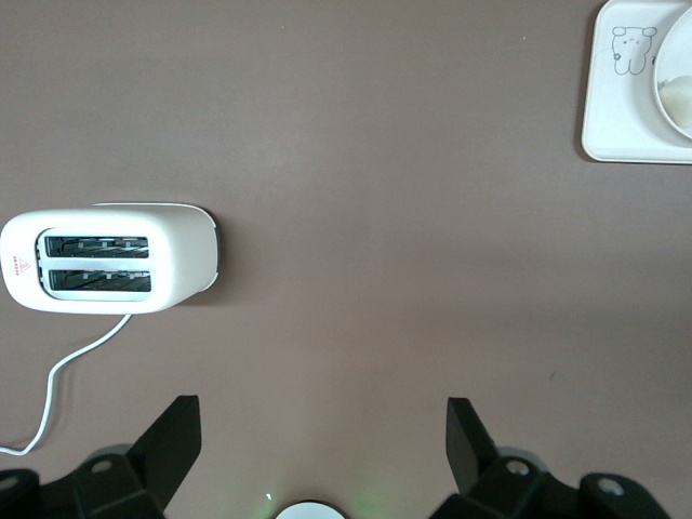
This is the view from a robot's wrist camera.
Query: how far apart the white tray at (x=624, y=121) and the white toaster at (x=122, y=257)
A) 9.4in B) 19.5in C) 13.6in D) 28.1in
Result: D) 28.1in
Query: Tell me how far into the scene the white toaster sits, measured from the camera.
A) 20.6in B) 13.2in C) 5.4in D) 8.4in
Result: A) 20.6in
